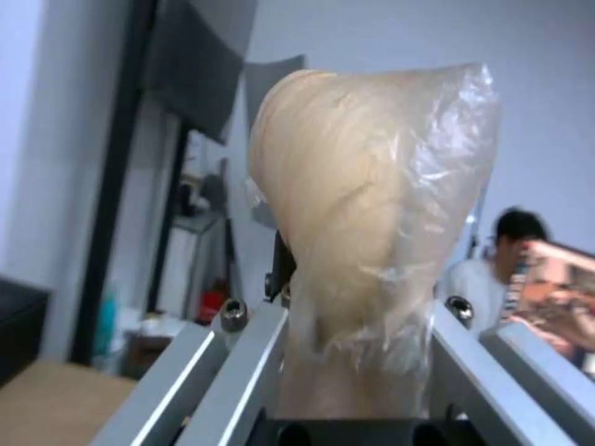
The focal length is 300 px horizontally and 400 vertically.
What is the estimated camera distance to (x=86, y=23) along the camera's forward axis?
609 millimetres

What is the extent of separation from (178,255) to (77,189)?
40.28 inches

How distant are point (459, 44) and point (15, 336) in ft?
11.093

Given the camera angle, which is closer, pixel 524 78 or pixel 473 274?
pixel 473 274

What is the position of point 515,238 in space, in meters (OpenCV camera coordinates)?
(1.136, 0.064, 1.570)

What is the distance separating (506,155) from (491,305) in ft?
5.901

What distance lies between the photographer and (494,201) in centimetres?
292.4

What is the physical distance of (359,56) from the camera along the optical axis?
111.93 inches

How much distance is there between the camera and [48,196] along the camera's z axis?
616 mm

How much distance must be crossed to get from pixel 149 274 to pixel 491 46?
3243 mm

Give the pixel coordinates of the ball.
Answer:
(365, 210)

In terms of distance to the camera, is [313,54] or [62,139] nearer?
[62,139]

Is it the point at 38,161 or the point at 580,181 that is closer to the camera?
the point at 38,161

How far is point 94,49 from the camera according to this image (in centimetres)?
65.0

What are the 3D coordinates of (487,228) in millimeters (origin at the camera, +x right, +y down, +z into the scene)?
(1828, 41, 2913)

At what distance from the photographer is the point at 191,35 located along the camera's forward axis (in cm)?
78.8

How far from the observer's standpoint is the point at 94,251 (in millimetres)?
691

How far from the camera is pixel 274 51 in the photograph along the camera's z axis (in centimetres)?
283.0
